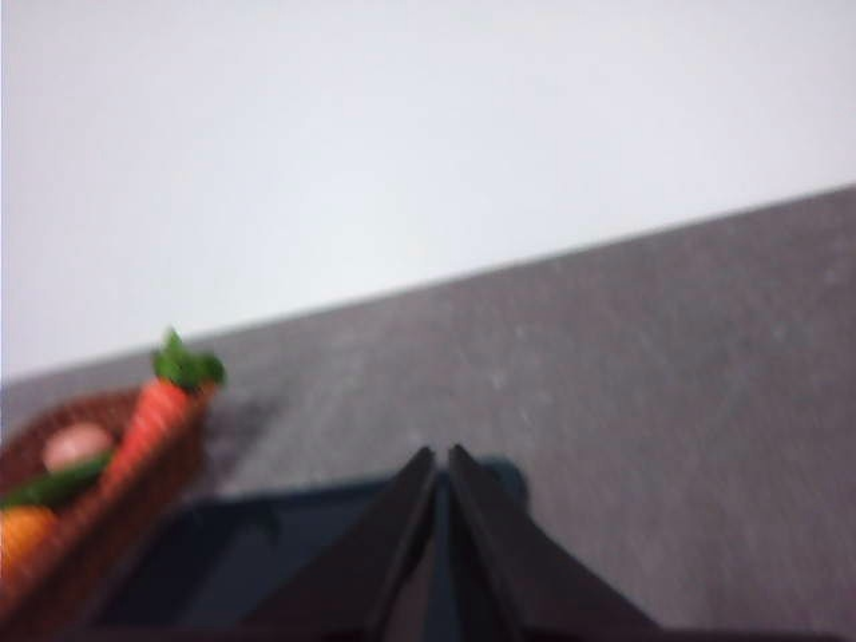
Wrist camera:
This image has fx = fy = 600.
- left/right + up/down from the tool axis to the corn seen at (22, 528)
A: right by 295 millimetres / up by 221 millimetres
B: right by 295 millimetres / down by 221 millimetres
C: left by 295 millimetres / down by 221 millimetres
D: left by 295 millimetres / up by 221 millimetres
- C
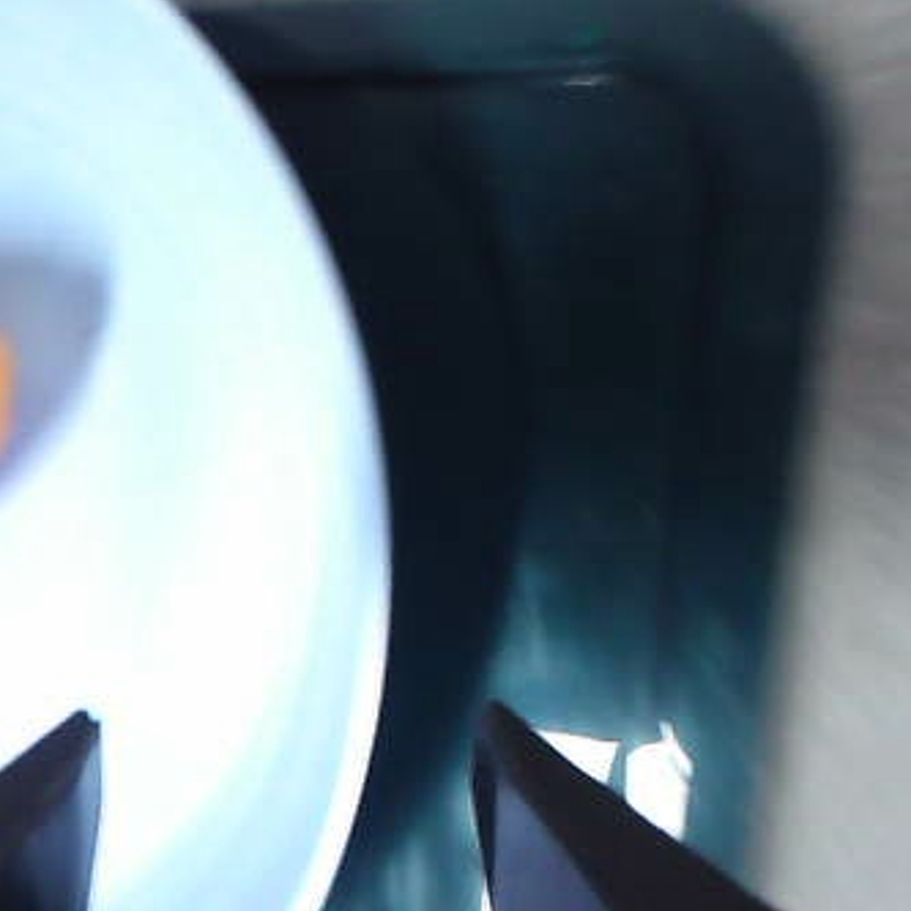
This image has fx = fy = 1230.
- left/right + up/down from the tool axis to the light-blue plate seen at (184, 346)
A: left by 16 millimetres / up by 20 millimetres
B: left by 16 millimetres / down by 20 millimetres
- A
